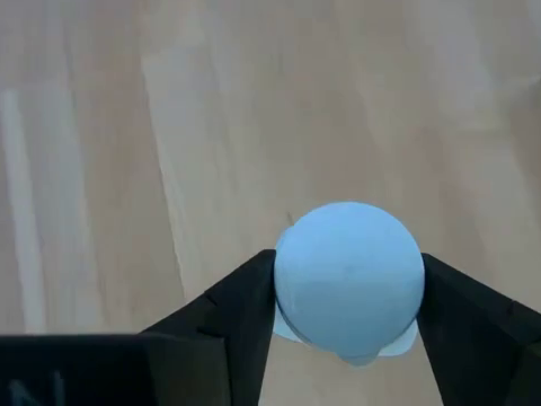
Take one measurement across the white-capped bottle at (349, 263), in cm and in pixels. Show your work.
True span ~ 4.0 cm
Edge pixels: (339, 357), (357, 202)
Span in the image = sqrt((357 - 339)**2 + (357 - 202)**2) = 156 px
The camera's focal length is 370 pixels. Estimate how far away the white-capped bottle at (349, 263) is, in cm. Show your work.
Depth = focal length * true span / span in the image = 370 * 4.0 / 156 = 9.5 cm
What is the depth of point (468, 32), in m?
0.266
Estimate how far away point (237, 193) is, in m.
0.236
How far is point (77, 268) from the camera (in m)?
0.223
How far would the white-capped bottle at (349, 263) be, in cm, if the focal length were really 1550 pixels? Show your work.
Depth = focal length * true span / span in the image = 1550 * 4.0 / 156 = 39.7 cm
